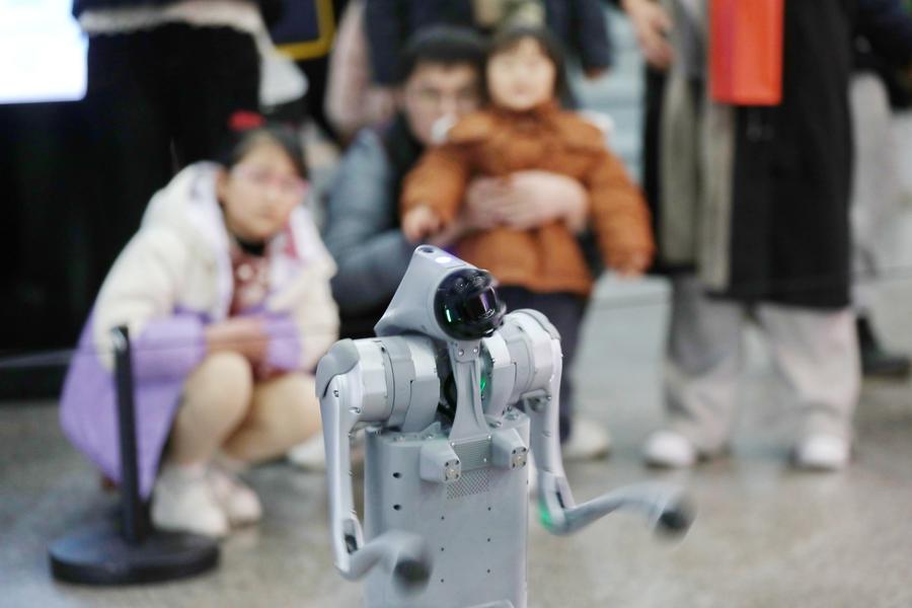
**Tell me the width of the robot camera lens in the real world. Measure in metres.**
About 0.09 metres.

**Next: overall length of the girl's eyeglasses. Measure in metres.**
Approximately 0.15 metres.

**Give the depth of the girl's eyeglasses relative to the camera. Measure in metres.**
About 3.99 metres.

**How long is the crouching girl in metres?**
I'd guess 0.77 metres.

